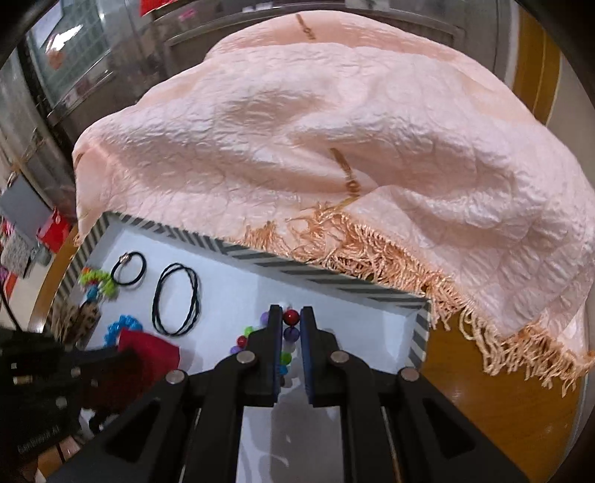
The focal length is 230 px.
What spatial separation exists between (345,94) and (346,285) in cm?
17.5

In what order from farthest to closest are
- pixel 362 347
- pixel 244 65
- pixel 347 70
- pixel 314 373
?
pixel 244 65 → pixel 347 70 → pixel 362 347 → pixel 314 373

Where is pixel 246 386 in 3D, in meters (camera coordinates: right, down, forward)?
(-0.014, 0.046, 0.068)

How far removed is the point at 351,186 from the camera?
192 millimetres

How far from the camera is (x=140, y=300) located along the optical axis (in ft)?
0.590

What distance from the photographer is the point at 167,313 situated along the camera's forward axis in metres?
0.171

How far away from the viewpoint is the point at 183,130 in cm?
16.5

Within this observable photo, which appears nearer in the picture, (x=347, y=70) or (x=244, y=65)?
(x=347, y=70)

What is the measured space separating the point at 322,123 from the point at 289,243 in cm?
10.7

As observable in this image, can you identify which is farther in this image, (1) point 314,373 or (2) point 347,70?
(2) point 347,70

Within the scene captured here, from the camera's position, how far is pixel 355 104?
0.157m

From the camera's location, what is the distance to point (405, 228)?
0.561 feet

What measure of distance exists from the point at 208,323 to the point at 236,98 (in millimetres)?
188

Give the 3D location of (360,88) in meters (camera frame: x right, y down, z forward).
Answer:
(0.070, -0.158, 0.168)

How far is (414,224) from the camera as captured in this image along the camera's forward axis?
0.169 metres

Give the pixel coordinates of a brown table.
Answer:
(513,416)

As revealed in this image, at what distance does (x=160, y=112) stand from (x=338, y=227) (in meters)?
0.205

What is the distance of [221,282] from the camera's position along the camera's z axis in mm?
181
